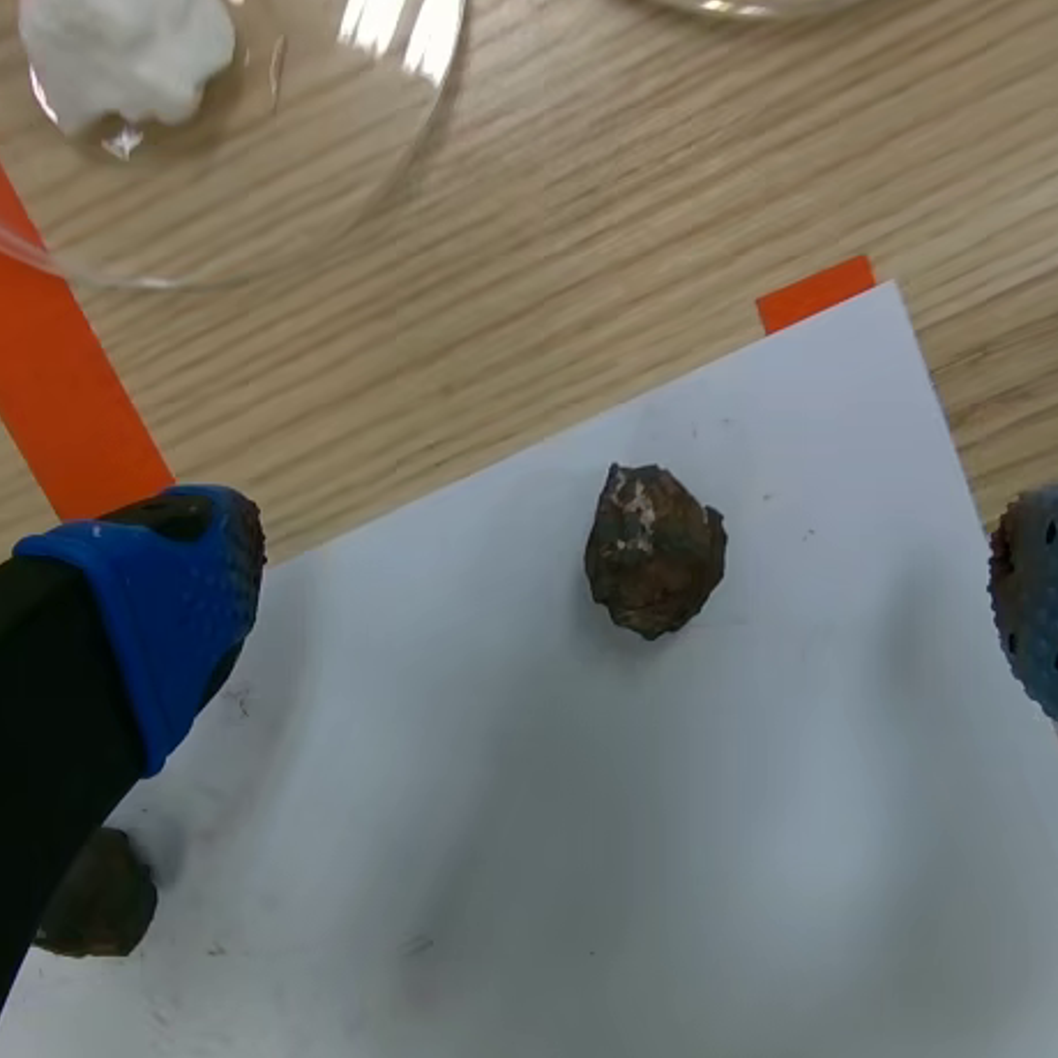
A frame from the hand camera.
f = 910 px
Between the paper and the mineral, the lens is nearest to the mineral.
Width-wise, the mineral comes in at 0.8 in.
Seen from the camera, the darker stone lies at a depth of 5.8 in.
